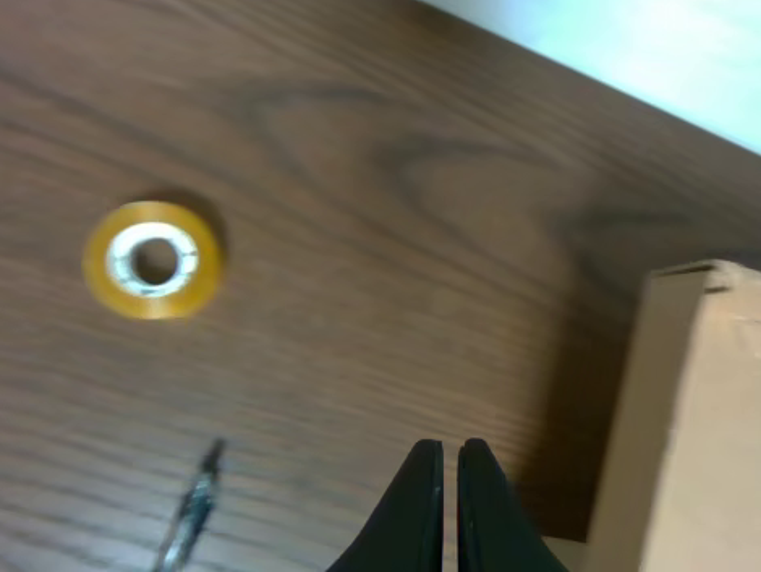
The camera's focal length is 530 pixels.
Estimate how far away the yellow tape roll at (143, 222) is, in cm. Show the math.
Real span ≈ 5.5 cm
Edge pixels: (152, 201), (152, 318)
Span in pixels = 318 − 201 = 117 px
Distance = focal length × real span / span in pixels = 530 × 5.5 / 117 = 24.9 cm
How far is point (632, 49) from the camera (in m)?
0.319
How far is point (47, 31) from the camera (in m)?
0.257
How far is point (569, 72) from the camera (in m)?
0.342
